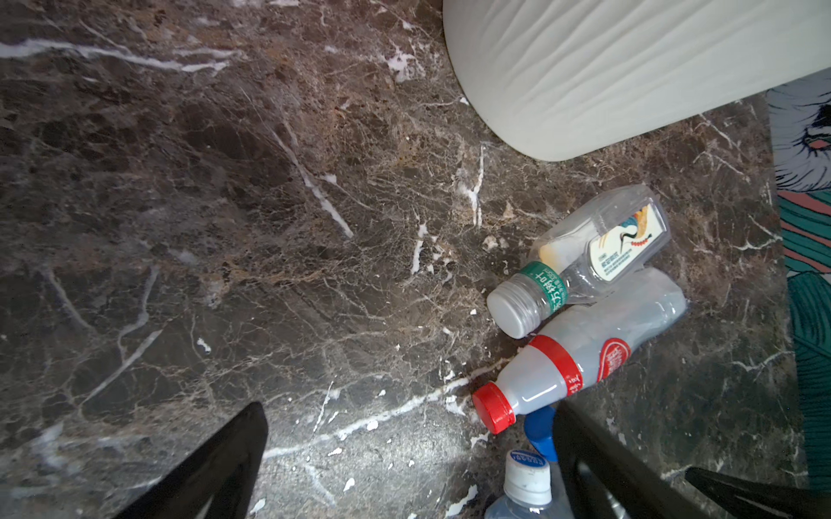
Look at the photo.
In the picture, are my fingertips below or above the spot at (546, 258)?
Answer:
Below
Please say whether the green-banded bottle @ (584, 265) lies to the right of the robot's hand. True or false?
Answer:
True
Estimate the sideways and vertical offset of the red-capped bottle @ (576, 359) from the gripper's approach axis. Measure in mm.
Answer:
Right by 130 millimetres and down by 81 millimetres
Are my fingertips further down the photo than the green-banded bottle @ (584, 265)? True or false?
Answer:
True
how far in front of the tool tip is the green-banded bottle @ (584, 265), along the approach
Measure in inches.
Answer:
5.2 inches
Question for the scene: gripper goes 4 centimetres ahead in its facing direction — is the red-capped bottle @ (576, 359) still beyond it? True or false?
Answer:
True
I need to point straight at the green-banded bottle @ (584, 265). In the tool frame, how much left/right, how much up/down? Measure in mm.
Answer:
Right by 138 millimetres and down by 22 millimetres
